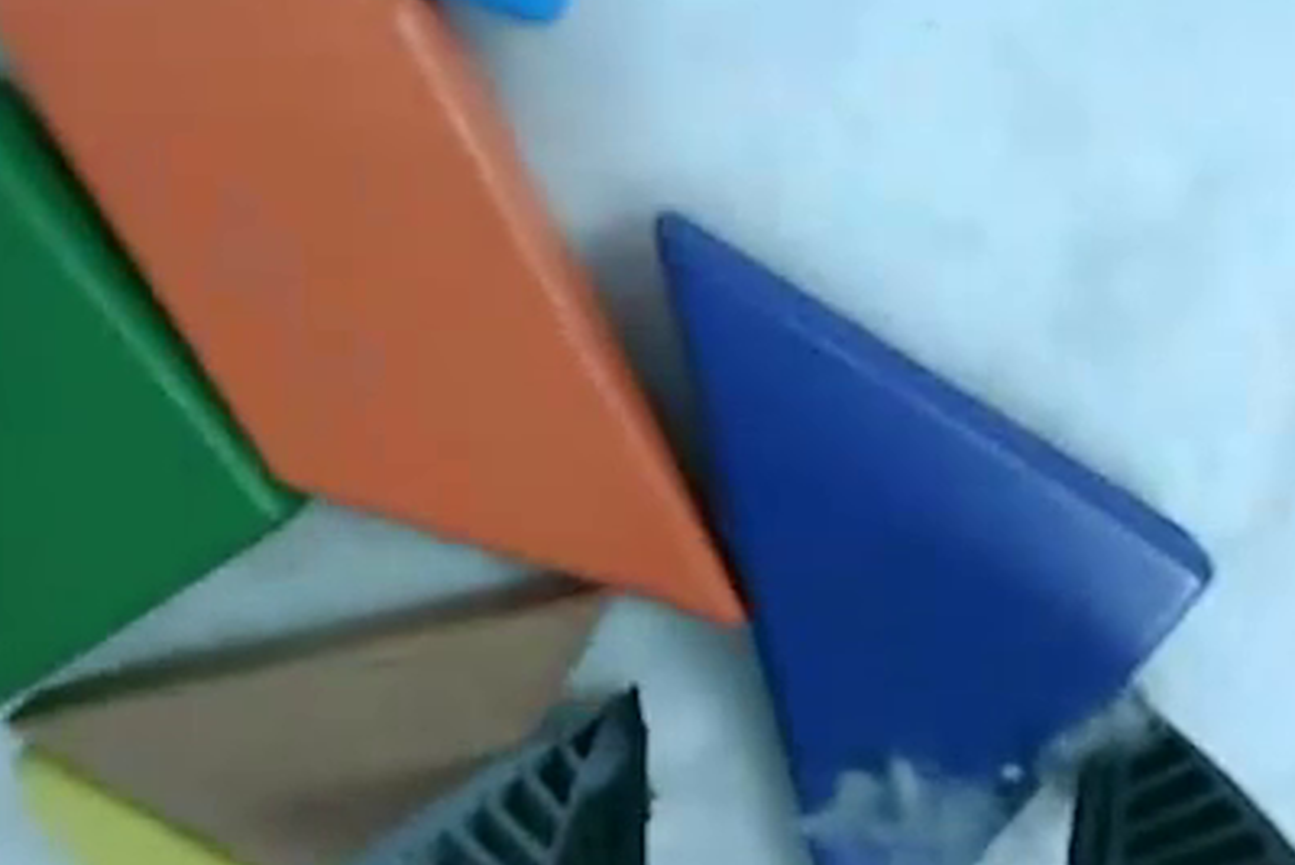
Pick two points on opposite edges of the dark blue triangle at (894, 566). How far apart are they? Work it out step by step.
Physical size ~ 2.8 cm
Edges: (749, 609), (1138, 497)
Apparent size = sqrt((1138 - 749)**2 + (609 - 497)**2) = 405 px
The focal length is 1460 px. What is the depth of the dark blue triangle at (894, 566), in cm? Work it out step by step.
Distance from the camera = focal length * physical size / apparent size = 1460 * 2.8 / 405 = 10.1 cm
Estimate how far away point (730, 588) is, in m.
0.104
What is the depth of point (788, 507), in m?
0.100
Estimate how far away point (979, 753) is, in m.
0.108
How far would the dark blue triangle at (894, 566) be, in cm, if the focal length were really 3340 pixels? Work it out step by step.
Distance from the camera = focal length * physical size / apparent size = 3340 * 2.8 / 405 = 23.1 cm
